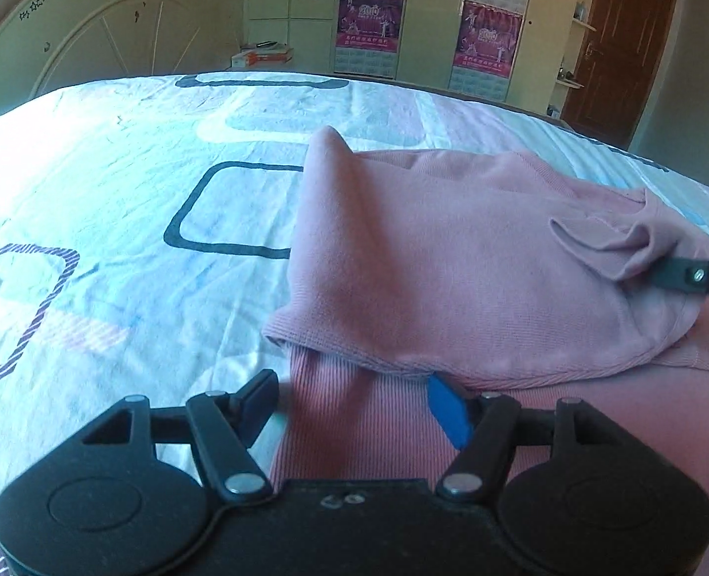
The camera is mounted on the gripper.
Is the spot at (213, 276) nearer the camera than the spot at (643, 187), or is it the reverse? The spot at (213, 276)
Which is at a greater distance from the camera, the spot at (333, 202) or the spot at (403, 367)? The spot at (333, 202)
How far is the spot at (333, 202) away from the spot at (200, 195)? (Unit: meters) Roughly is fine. About 0.11 m
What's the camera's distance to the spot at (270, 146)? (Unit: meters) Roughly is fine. About 0.31 m
